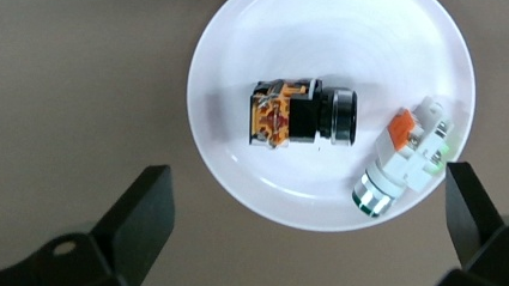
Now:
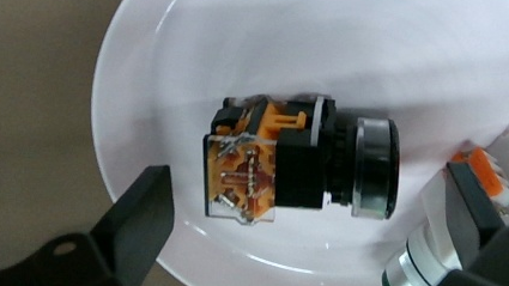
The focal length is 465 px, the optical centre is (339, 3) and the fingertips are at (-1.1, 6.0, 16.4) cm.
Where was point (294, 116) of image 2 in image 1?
[298, 88]
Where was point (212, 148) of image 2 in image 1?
[255, 102]
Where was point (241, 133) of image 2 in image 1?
[270, 93]
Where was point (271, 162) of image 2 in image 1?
[286, 110]
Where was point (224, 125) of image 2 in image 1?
[260, 92]
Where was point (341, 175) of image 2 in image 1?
[325, 117]
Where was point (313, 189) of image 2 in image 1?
[310, 126]
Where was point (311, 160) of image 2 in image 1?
[309, 108]
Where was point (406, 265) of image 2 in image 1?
[366, 182]
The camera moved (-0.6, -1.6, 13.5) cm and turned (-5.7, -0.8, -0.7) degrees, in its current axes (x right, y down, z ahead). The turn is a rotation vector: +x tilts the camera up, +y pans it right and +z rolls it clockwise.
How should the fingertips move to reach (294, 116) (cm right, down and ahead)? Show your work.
In image 1: (298, 88)
Lens distortion: small
Corrected for the turn = (298, 88) rotated by (5.7, 0.8, 0.7) degrees = (304, 40)
Disparity in y = 40 - 116 = -76 px
Pixels from centre = 40 - 3 = 37 px
Depth = (focal length × move down - pixels from centre × move ahead) / disparity = (465 × (-1.6) - 37 × 13.5) / (-76) = (-744 - 499.5) / (-76) = -1243.5 / (-76) = 16.4 cm
Right of the camera = (x - centre x) × depth / focal length = (294 - 339) × 16.4 / 465 = -1.6 cm
Down from the camera = (y - centre y) × depth / focal length = (116 - 3) × 16.4 / 465 = 4.0 cm
From the fingertips = (right, down, depth) - fingertips = (-1.6, 4.0, 16.4) - (-1.1, 6.0, 16.4) = (-0.5, -2.0, 0.0) cm
Between the fingers? no
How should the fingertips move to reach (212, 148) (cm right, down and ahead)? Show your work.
In image 1: (255, 102)
Lens distortion: small
Corrected for the turn = (255, 102) rotated by (5.7, 0.8, 0.7) degrees = (262, 53)
Disparity in y = 53 - 148 = -95 px
Pixels from centre = 53 - 3 = 50 px
Depth = (focal length × move down - pixels from centre × move ahead) / disparity = (465 × (-1.6) - 50 × 13.5) / (-95) = (-744 - 675) / (-95) = -1419 / (-95) = 14.9 cm
Right of the camera = (x - centre x) × depth / focal length = (212 - 339) × 14.9 / 465 = -4.1 cm
Down from the camera = (y - centre y) × depth / focal length = (148 - 3) × 14.9 / 465 = 4.6 cm
From the fingertips = (right, down, depth) - fingertips = (-4.1, 4.6, 14.9) - (-1.1, 6.0, 16.4) = (-3.0, -1.4, -1.5) cm
Between the fingers? maybe
